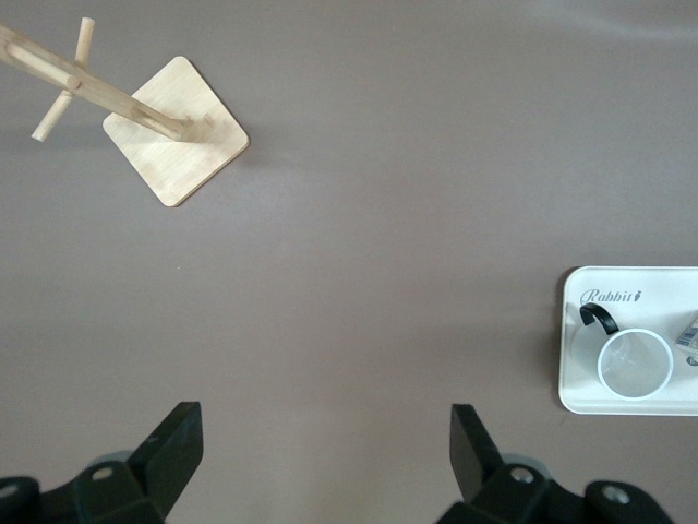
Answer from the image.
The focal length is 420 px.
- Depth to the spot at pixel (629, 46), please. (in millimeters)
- 587 mm from the camera.
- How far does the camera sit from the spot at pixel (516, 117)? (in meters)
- That's 0.601 m.
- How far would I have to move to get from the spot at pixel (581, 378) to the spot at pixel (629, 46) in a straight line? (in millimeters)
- Looks like 478 mm.
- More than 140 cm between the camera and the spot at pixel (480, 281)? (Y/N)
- N
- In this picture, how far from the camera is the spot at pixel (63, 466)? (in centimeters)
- Its depth is about 67.0 cm.
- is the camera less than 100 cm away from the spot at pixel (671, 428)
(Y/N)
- Y
